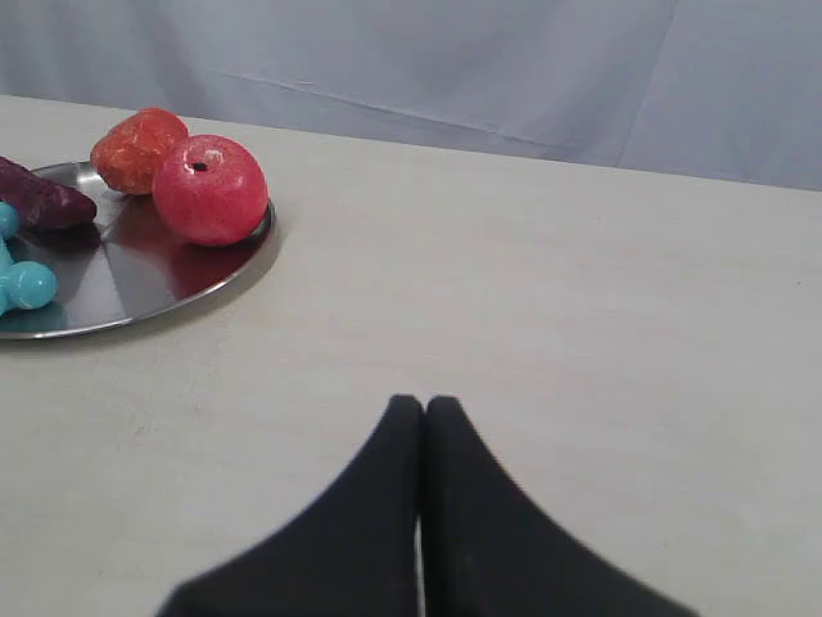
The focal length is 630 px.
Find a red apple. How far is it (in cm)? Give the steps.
Position in the image: (209, 192)
Endpoints: (181, 236), (242, 145)
Span in pixels = √((242 - 181)² + (236 - 145)²) = 110 px
Physical span ≈ 8.1 cm
Distance = focal length · physical span / span in pixels = 630 · 8.1 / 110 = 46.4 cm
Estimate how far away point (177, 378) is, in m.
0.376
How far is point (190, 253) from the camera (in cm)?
47.8
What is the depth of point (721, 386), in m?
0.392
